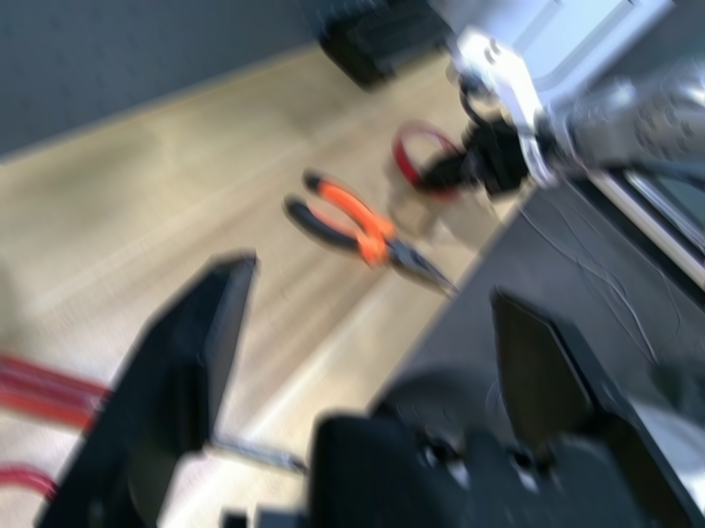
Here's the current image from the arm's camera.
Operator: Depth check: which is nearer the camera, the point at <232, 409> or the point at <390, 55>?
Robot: the point at <232, 409>
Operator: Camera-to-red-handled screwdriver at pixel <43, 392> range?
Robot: around 0.235 m
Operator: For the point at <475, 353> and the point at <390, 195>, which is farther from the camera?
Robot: the point at <475, 353>
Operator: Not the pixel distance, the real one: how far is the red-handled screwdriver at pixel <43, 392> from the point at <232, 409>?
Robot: around 0.101 m
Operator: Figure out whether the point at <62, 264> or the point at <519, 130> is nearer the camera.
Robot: the point at <62, 264>
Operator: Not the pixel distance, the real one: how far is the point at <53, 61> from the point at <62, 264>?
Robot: around 0.123 m
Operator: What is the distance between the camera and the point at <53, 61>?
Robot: around 0.255 m
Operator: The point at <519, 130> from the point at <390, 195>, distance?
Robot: around 0.121 m
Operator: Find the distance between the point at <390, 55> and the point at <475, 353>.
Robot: around 0.796 m
